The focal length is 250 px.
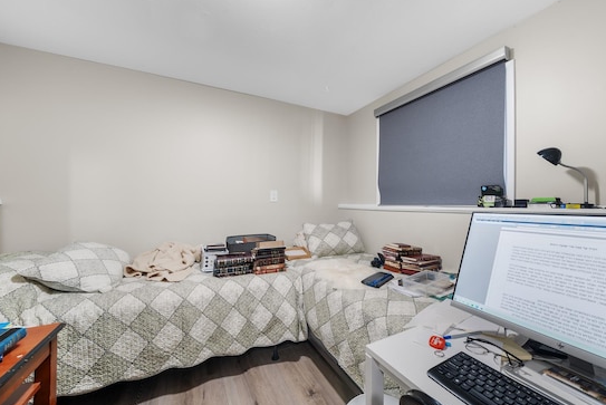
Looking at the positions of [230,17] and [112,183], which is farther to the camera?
[112,183]

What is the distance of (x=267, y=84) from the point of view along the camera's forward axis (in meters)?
2.39

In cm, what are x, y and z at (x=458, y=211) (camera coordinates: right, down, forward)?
(115, 7, 172)

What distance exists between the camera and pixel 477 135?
5.45 feet

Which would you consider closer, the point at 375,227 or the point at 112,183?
the point at 112,183

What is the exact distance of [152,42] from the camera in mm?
1855

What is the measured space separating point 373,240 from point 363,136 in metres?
1.21

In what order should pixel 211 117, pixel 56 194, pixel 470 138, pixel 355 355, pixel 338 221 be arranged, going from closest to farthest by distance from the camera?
pixel 355 355
pixel 470 138
pixel 56 194
pixel 211 117
pixel 338 221

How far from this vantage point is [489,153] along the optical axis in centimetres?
159

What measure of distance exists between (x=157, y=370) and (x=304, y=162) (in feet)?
7.20

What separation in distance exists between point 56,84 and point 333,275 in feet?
8.45

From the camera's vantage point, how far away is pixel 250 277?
1889mm

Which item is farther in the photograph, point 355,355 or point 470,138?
point 470,138

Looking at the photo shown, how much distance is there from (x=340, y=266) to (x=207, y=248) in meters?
1.15

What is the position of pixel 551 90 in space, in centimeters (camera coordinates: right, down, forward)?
(142, -63, 129)

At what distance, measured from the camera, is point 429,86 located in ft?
6.43

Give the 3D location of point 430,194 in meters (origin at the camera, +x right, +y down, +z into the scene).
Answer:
(1.10, -0.07, 2.02)

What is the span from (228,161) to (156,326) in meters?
1.55

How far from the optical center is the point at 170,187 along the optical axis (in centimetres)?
236

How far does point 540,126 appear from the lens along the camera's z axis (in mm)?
1339

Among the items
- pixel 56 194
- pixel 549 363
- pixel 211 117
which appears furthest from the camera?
pixel 211 117

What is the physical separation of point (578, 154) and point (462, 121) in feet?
2.32

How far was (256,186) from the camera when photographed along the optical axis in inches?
105
